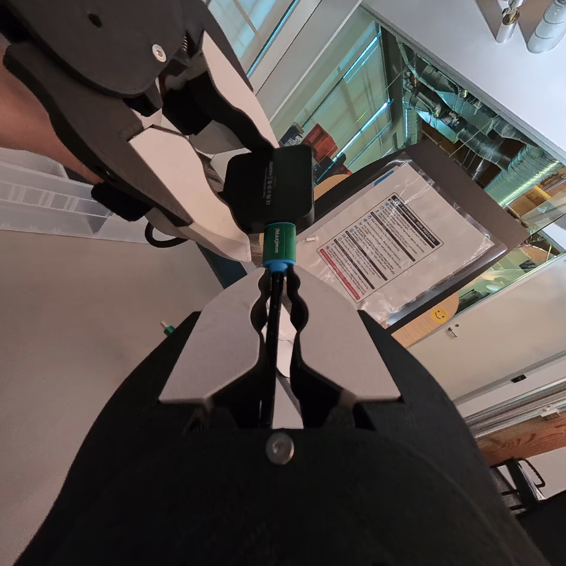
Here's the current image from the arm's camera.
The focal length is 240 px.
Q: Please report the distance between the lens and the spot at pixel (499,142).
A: roughly 323.1 cm
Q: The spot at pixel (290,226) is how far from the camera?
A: roughly 14.2 cm
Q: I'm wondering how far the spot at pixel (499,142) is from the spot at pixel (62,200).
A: roughly 472.1 cm
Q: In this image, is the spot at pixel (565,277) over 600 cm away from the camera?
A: no
